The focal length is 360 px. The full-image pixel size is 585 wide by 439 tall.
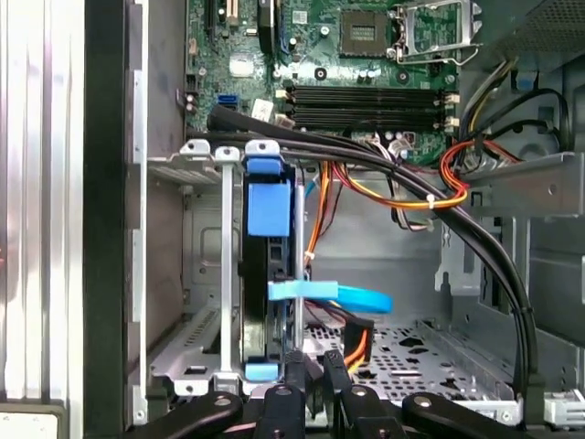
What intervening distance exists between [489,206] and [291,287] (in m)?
0.190

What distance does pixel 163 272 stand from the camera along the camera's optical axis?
0.271m

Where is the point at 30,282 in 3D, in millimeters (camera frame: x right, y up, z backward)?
(-247, -55, -337)

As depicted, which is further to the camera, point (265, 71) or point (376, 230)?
point (376, 230)

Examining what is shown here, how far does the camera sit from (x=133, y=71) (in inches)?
6.74

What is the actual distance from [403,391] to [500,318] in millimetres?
105

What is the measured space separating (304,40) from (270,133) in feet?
0.415

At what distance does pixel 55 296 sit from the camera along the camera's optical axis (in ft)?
1.112

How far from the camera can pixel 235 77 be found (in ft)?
1.055

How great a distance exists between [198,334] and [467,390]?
0.581 feet

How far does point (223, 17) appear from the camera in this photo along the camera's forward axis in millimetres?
314

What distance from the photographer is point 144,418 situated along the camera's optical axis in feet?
0.571

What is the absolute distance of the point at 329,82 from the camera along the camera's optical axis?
1.062 ft

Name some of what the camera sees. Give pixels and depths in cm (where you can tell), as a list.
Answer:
- disk [269, 274]: 18.9 cm
- blue data cable [352, 295]

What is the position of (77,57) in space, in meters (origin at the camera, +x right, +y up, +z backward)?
(-0.201, 0.156, -0.334)

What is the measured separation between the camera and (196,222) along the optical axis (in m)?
0.337

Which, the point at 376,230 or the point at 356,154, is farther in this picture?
the point at 376,230

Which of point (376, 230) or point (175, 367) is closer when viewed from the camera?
point (175, 367)
